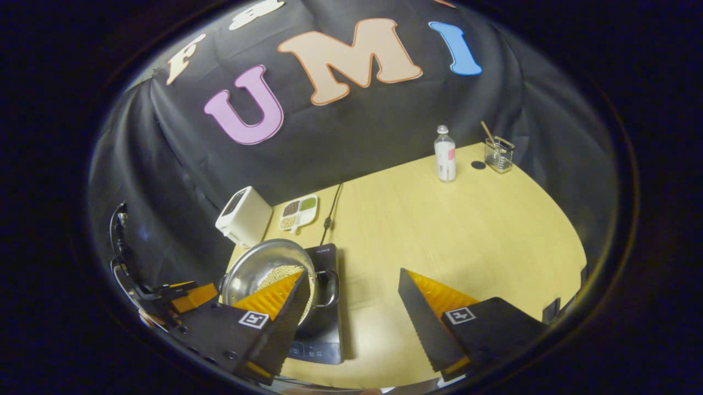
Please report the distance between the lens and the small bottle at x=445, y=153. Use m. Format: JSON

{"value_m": 0.408}

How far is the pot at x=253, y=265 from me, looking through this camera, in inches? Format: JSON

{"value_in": 14.4}

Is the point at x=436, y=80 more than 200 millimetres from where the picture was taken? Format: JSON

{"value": true}

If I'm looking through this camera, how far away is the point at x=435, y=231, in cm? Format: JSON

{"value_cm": 33.3}

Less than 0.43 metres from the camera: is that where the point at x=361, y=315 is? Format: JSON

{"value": true}

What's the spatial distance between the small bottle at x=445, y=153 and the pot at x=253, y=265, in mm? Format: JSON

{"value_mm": 596}

